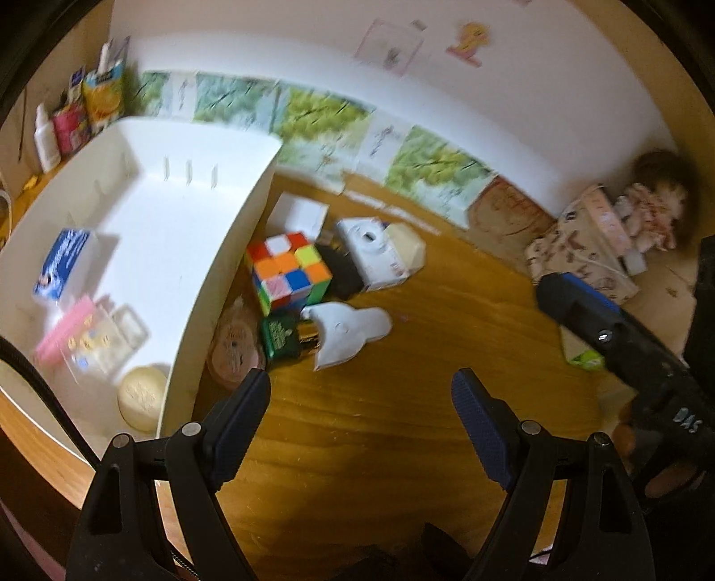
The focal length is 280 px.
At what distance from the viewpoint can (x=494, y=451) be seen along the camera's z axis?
0.068 m

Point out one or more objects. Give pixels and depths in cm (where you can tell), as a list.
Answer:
- white bin (224, 268)
- puzzle cube (288, 273): 20.8 cm

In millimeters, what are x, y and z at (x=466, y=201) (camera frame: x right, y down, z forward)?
(191, -171, 437)

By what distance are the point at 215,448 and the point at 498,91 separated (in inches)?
17.92

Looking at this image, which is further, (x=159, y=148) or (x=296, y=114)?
(x=296, y=114)

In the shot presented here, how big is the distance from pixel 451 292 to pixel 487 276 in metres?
0.095

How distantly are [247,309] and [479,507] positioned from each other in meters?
0.312

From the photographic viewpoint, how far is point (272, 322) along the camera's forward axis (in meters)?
0.201

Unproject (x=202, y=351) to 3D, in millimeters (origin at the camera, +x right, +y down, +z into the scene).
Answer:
(-115, 39, 177)

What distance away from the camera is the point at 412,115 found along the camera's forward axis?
0.330 metres

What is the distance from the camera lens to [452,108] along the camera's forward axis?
307 mm

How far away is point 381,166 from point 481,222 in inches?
8.25

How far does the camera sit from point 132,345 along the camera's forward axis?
177 millimetres

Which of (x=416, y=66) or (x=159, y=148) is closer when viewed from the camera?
(x=159, y=148)

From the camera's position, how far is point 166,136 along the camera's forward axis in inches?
8.77

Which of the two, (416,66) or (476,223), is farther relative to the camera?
(476,223)

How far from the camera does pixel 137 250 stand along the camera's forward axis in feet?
0.712

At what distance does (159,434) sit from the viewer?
9.6 centimetres
